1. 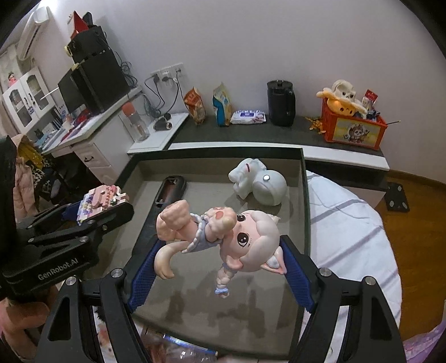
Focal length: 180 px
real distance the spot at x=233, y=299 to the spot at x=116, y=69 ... 49.7 inches.
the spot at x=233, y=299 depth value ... 6.2 inches.
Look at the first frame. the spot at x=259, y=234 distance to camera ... 3.5 inches.
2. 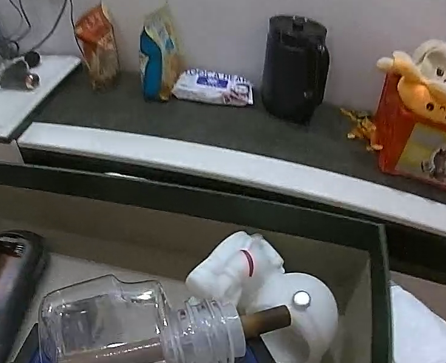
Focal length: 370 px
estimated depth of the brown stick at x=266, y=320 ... 4.0 inches.
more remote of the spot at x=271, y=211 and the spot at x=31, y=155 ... The spot at x=31, y=155.
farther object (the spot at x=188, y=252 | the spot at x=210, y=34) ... The spot at x=210, y=34.
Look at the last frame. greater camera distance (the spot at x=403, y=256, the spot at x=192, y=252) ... The spot at x=403, y=256.
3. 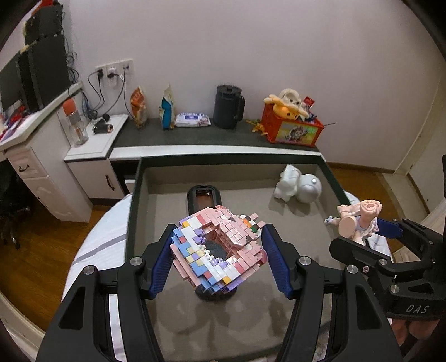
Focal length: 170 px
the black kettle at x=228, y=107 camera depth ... 32.0 inches.
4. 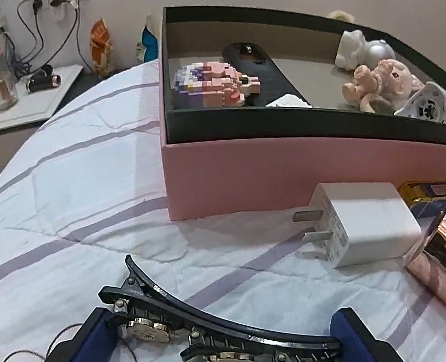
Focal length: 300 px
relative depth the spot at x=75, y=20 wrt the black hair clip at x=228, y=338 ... 30.7 inches.
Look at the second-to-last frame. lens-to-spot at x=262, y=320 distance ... 5.5 inches.
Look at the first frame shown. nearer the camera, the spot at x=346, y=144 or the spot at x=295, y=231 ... The spot at x=295, y=231.
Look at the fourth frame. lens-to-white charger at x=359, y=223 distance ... 4.9 inches.
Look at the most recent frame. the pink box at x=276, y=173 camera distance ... 5.3 inches.
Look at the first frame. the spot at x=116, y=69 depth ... 31.4 inches.
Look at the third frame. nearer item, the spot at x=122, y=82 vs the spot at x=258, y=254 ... The spot at x=258, y=254.
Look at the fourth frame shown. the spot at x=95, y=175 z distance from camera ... 6.3 inches.
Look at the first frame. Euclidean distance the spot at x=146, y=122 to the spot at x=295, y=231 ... 47.0 inches.
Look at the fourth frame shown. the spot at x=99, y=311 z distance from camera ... 3.7 inches.
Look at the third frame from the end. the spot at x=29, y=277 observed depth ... 7.1 inches.
